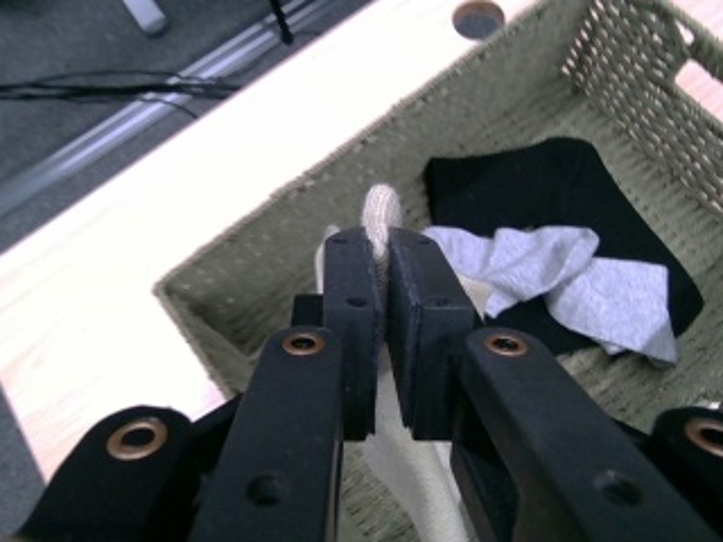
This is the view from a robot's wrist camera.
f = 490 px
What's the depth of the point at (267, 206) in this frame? roughly 31.3 cm
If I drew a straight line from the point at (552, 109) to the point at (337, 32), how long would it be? roughly 22.1 cm
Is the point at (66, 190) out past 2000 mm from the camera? no
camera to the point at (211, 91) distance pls roughly 124.7 cm
